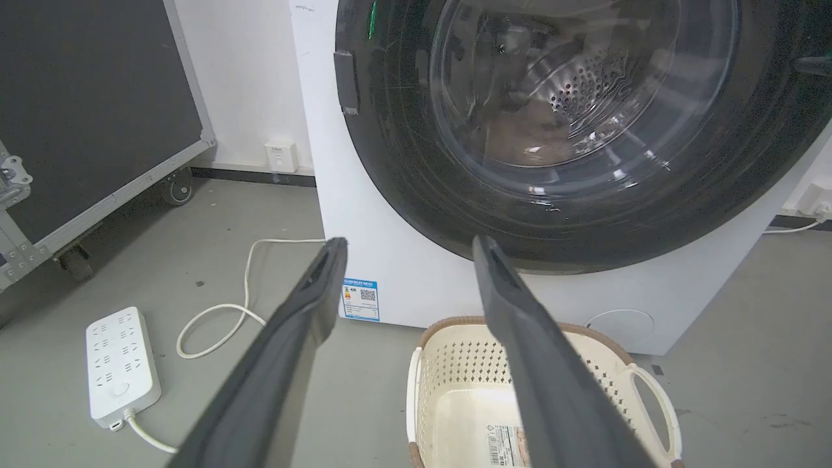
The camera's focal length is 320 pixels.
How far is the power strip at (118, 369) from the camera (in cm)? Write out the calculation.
Real span ≈ 11.3 cm
Edge pixels: (87, 377), (153, 361)
Span in pixels = √((153 - 87)² + (377 - 361)²) = 68 px
Depth = focal length × real span / span in pixels = 320 × 11.3 / 68 = 53.2 cm
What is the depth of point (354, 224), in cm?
48.7
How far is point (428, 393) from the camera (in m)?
0.506
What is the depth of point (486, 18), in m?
0.341
